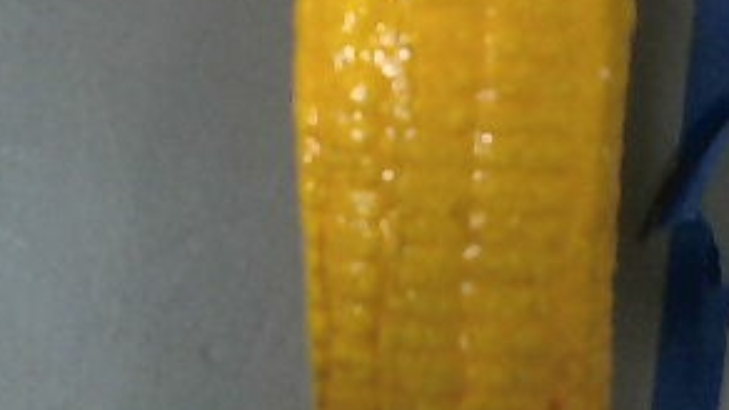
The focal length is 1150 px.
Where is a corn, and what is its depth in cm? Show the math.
Location: (465, 1)
Edges: (303, 208), (615, 208)
Apparent span = 615 - 303 = 312 px
Physical span ≈ 3.6 cm
Distance = focal length * physical span / apparent span = 1150 * 3.6 / 312 = 13.3 cm
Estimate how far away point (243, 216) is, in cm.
17.0
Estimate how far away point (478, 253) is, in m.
0.129
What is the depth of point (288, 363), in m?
0.173
